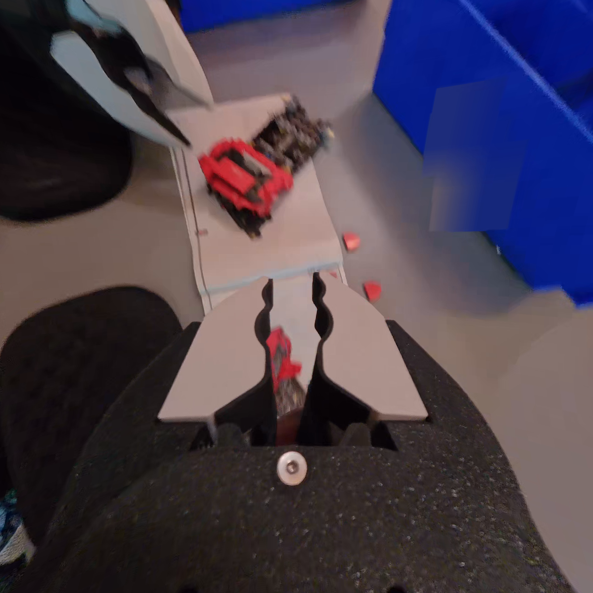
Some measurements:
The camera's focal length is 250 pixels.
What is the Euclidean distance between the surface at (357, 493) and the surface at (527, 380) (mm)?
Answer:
Close to 262 millimeters.
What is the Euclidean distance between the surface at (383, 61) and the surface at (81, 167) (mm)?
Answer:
Close to 290 millimeters.
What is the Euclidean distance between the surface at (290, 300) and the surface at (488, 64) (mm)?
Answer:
Close to 212 millimeters.
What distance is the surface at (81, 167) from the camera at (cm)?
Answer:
21.0 centimeters from the camera.
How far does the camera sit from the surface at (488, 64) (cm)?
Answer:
Its depth is about 16.5 centimeters.
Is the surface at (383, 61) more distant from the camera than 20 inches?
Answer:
nope
